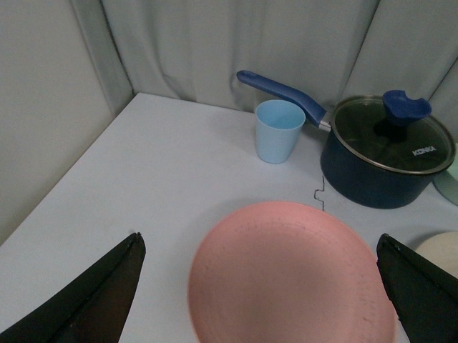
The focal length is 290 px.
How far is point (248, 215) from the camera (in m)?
0.39
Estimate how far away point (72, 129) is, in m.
0.47
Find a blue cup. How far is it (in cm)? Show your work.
Position in the image: (280, 119)
Edges: (280, 100), (280, 162)
Size in the image = 162 - 100 = 62 px
True size ~ 10.1 cm
Distance = focal length * true size / size in the image = 290 * 10.1 / 62 = 47.2 cm
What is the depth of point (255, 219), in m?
0.39
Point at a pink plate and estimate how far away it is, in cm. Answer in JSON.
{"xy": [282, 273], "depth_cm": 35.2}
